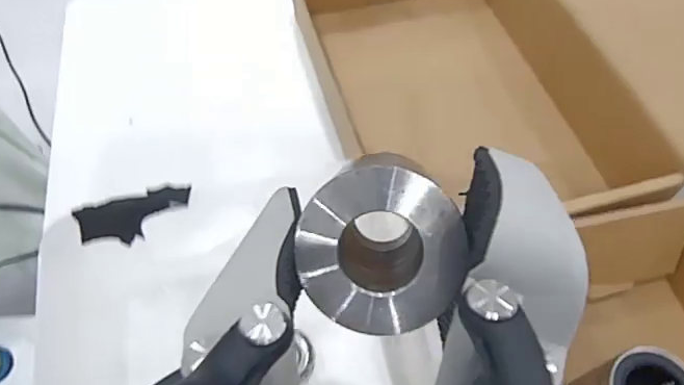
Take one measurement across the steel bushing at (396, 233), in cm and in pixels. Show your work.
True size ≈ 3.7 cm
Edge pixels: (320, 310), (440, 190)
Size in pixels = √((440 − 320)² + (310 − 190)²) = 170 px
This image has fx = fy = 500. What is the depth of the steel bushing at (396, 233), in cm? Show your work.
Distance = focal length × true size / size in pixels = 500 × 3.7 / 170 = 10.9 cm
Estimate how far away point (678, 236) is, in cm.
32.8
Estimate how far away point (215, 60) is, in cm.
47.6
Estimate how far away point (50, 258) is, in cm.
36.3
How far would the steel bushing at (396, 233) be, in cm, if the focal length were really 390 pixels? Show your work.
Distance = focal length × true size / size in pixels = 390 × 3.7 / 170 = 8.5 cm
